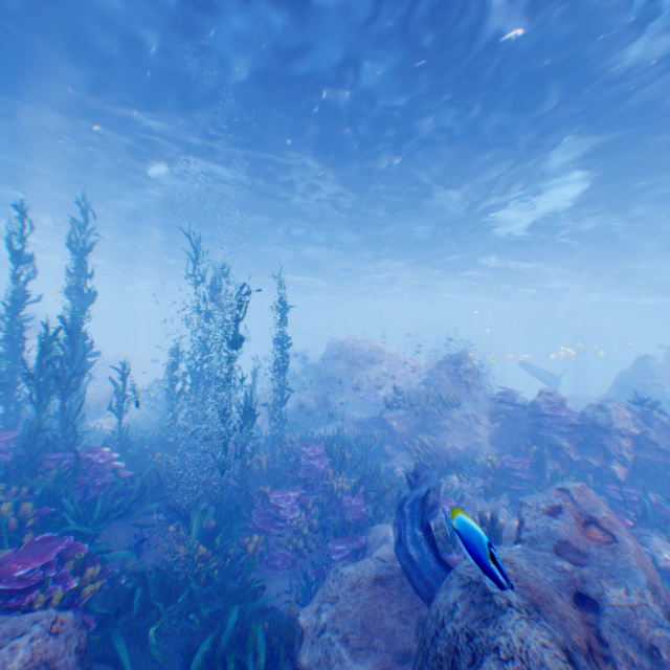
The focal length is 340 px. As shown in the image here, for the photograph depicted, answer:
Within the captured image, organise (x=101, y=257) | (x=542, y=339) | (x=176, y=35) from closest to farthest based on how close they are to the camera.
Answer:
(x=176, y=35)
(x=101, y=257)
(x=542, y=339)

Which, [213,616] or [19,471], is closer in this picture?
[213,616]

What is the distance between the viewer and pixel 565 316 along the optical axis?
4988 cm

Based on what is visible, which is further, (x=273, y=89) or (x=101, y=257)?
(x=101, y=257)

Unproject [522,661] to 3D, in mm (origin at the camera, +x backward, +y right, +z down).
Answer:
(-2828, 1586, 2753)

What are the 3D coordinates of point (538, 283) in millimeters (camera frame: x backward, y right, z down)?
(-35188, 21387, -5443)

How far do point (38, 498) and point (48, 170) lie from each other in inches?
675

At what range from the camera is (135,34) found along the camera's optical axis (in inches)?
358

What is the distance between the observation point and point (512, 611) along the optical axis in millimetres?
3240

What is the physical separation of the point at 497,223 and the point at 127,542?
74.0 feet

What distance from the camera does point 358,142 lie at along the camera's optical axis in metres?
13.3

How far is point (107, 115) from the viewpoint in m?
12.4

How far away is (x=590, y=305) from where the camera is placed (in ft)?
153

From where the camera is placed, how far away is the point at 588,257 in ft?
85.1

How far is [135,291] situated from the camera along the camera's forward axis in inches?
2099

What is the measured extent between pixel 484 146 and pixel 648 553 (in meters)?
13.4

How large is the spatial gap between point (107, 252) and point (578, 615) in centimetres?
3800

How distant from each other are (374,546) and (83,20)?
15.1 meters

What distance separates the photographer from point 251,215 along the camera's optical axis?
68.6ft

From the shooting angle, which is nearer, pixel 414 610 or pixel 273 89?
pixel 414 610

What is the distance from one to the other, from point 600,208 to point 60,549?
24.5 m

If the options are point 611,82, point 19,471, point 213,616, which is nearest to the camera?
point 213,616

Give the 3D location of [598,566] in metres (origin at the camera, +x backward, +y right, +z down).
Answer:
(-4.39, 3.45, 3.04)
